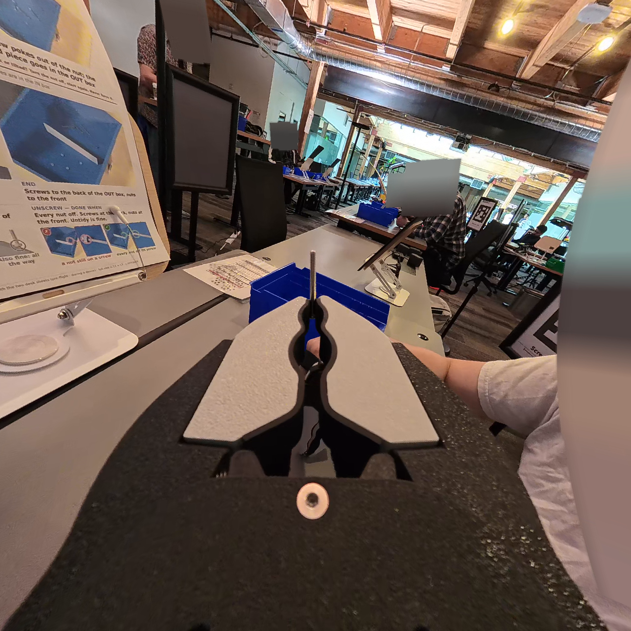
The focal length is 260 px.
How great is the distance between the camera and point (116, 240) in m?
0.35

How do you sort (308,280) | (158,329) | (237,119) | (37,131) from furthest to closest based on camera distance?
(237,119), (308,280), (158,329), (37,131)

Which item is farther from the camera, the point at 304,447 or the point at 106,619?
the point at 304,447

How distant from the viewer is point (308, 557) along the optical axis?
4.3 centimetres

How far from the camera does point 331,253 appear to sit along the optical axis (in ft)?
4.50

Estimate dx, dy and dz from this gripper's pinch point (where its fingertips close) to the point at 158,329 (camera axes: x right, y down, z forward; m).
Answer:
(-0.293, 0.035, 0.351)

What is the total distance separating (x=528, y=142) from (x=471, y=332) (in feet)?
14.29

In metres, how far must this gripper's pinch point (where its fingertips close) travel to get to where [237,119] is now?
1.05

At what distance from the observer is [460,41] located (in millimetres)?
3835

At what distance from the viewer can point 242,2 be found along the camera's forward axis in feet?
16.37

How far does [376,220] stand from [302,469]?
81.67 inches

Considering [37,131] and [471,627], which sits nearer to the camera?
[471,627]

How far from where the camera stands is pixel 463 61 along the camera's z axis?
4277 millimetres

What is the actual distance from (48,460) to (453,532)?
404mm

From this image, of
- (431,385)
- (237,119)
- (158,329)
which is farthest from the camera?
(237,119)

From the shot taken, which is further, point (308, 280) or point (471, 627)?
point (308, 280)

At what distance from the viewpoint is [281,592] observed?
0.04m

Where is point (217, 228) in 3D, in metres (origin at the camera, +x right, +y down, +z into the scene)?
(-1.213, -1.079, 3.286)

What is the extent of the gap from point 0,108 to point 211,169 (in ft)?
2.44

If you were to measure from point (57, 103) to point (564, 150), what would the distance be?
685.6 centimetres

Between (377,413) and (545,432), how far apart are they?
0.44m

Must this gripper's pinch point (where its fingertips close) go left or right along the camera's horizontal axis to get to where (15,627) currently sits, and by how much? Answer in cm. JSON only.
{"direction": "left", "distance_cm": 4.3}

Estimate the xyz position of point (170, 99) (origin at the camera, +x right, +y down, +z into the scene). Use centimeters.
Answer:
(-40.3, -59.7, 73.3)

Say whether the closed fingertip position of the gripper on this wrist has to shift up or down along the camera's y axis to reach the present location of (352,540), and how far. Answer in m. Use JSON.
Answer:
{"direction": "down", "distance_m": 0.046}

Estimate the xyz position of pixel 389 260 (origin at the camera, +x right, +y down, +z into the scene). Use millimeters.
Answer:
(450, -331, 1601)

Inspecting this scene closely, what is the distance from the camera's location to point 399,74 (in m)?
4.53

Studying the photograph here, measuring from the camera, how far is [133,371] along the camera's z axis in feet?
1.32
